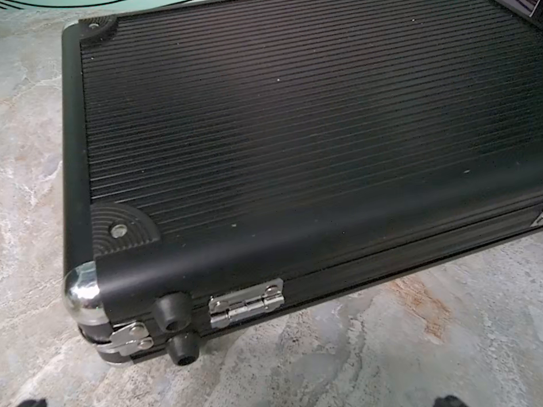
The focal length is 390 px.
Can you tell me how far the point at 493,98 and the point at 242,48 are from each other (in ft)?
0.465

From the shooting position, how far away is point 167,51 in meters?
0.230

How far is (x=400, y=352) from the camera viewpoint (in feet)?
0.638

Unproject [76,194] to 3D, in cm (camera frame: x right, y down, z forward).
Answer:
(-8.3, -0.4, 15.6)

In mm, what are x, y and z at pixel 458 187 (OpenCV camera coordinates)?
(82, -7, 182)

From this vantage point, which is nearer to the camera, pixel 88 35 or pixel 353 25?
pixel 88 35

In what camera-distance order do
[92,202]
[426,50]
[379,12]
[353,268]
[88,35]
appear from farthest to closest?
[379,12], [426,50], [88,35], [353,268], [92,202]

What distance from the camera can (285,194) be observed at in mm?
168

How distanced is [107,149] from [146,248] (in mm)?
58

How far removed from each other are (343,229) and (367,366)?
6.8cm

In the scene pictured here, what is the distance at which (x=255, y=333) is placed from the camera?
192mm

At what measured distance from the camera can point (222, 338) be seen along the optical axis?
189 mm

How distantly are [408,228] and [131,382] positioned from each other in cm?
13.9

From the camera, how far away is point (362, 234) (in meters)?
0.166

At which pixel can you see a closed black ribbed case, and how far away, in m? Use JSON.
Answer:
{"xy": [326, 145], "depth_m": 0.189}

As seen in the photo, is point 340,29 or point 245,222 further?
point 340,29

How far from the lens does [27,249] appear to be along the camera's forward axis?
0.207 metres

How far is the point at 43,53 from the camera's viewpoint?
0.329 meters
